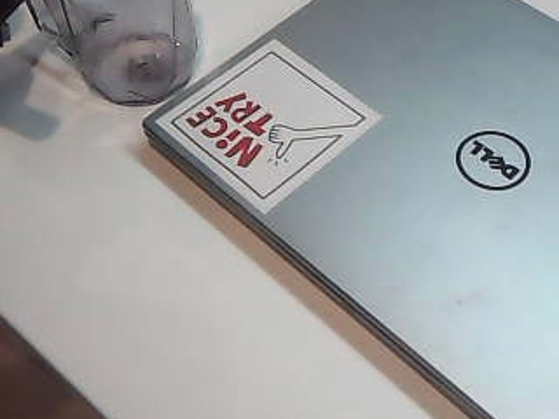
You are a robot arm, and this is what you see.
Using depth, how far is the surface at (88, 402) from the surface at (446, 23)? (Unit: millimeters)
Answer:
about 293 millimeters
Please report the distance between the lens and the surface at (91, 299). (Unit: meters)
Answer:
about 0.415 meters
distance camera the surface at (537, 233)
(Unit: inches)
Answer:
about 15.4 inches
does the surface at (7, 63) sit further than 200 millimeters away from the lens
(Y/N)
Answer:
Y
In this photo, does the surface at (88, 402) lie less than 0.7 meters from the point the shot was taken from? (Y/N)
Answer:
Y
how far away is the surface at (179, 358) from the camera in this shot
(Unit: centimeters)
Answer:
about 39.2 centimeters
